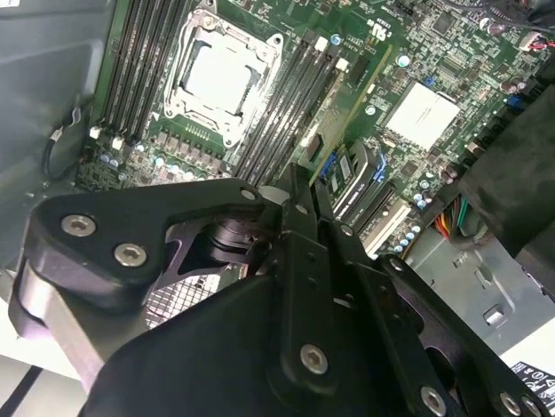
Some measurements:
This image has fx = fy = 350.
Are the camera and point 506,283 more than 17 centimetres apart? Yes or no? Yes
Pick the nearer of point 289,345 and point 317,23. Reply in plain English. Of point 289,345 and point 317,23, the camera is closer to point 289,345.
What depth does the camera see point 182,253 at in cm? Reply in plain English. The camera's distance to point 182,253 comes out to 9.8 centimetres.
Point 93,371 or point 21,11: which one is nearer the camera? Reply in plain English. Measured from the camera, the closer of point 93,371 and point 21,11 is point 93,371.
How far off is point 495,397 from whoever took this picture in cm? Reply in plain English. From where the picture was taken, point 495,397 is about 7.9 centimetres away.
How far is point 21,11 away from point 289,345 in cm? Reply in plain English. The actual distance between point 21,11 and point 289,345 is close to 21.6 centimetres.
